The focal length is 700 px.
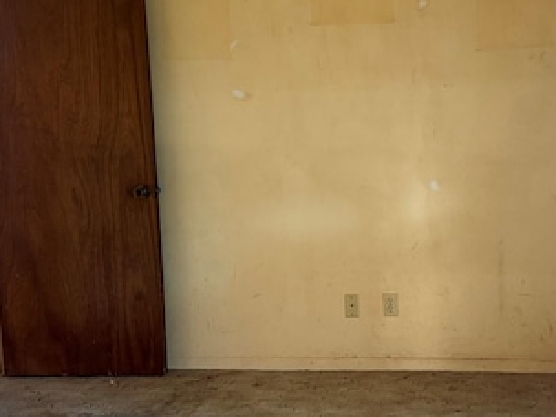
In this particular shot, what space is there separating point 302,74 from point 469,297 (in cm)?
134

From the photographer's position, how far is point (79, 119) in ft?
11.8

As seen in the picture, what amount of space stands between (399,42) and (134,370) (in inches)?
81.3

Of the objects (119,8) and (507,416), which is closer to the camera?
(507,416)

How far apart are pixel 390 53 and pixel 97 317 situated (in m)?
1.94

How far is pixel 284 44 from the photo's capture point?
3.40 meters

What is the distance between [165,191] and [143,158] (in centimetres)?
23

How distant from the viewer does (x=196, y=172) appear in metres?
3.62

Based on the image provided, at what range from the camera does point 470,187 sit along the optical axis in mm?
3223

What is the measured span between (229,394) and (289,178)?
1054 mm

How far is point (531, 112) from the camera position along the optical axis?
10.2ft

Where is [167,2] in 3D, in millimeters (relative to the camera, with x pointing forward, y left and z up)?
(3545, 522, 1002)

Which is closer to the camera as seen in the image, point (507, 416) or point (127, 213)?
point (507, 416)

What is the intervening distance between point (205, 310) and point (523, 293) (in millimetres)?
1595

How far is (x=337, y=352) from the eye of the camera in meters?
3.52

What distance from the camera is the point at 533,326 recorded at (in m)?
3.21

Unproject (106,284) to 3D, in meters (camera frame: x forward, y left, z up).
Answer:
(3.65, 0.82, -0.37)

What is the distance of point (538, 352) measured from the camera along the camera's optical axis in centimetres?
322

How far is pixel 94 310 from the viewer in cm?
369

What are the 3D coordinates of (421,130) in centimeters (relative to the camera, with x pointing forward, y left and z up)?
(326, -68, 37)

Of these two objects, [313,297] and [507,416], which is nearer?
[507,416]
